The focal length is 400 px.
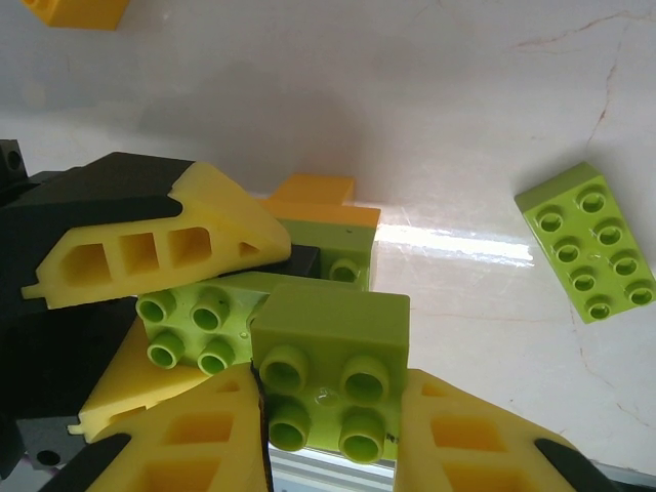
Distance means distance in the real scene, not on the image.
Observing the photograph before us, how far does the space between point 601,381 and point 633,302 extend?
0.071 meters

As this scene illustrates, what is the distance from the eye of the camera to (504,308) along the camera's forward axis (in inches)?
8.18

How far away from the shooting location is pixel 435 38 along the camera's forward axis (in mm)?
162

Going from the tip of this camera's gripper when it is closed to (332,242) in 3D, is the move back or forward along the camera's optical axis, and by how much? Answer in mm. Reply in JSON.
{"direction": "forward", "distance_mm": 37}

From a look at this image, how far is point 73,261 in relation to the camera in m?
0.095

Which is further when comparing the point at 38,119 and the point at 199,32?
the point at 38,119

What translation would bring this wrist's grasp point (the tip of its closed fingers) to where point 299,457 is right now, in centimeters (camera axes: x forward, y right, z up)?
(20.7, -2.1, -12.5)

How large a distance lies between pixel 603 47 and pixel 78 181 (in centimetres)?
18.4

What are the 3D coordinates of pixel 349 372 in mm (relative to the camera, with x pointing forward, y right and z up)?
(78, 4, -24)

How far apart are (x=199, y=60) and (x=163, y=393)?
5.87 inches

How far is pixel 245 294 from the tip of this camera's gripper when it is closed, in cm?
3.2

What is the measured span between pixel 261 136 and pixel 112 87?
0.271 feet

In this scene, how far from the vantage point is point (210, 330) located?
0.107 meters

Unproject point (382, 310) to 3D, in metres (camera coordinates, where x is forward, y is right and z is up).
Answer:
(0.088, 0.012, -0.014)

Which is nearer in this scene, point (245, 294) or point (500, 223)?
point (245, 294)

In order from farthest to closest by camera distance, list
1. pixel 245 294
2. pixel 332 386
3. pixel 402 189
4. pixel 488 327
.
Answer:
pixel 488 327 → pixel 402 189 → pixel 245 294 → pixel 332 386

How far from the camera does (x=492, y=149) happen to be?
0.176 meters

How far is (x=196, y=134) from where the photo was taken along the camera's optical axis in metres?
0.205

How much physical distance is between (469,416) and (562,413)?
204 mm

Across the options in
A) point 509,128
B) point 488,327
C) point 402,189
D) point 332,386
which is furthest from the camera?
point 488,327

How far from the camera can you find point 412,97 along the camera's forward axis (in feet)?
0.570

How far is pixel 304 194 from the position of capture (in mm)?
174

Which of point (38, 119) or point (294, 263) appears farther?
point (38, 119)

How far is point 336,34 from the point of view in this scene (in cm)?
17.0

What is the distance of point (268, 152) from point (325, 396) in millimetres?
143

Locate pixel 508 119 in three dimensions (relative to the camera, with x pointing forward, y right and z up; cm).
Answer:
(16.9, 7.7, 5.3)

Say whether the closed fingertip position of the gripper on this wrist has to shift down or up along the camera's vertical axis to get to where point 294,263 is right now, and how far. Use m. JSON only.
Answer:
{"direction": "up", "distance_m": 0.028}
